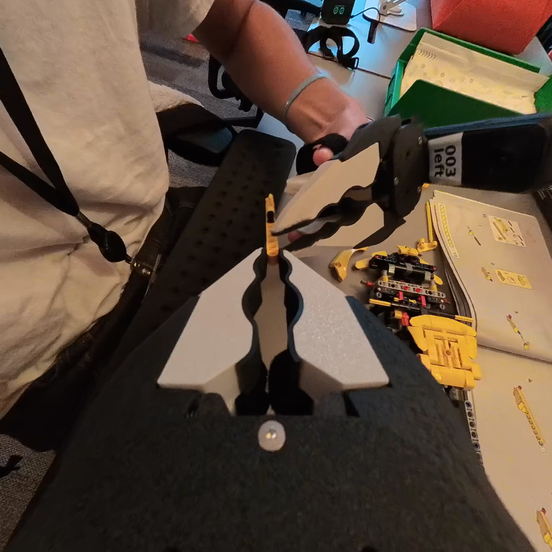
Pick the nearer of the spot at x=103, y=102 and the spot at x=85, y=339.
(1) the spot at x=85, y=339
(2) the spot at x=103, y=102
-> (2) the spot at x=103, y=102
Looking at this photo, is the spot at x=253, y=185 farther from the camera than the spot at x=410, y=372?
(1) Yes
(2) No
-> (1) Yes
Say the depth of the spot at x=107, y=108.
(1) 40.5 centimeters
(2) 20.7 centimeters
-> (2) 20.7 centimeters
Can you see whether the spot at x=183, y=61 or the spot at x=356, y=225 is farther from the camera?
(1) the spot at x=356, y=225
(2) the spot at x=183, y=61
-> (2) the spot at x=183, y=61
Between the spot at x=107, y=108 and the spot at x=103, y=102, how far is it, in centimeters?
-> 0.6 centimeters
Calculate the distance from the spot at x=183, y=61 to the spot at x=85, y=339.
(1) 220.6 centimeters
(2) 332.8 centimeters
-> (1) 220.6 centimeters
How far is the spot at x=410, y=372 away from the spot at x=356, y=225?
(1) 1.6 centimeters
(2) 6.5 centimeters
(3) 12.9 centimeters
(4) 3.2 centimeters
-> (3) 12.9 centimeters
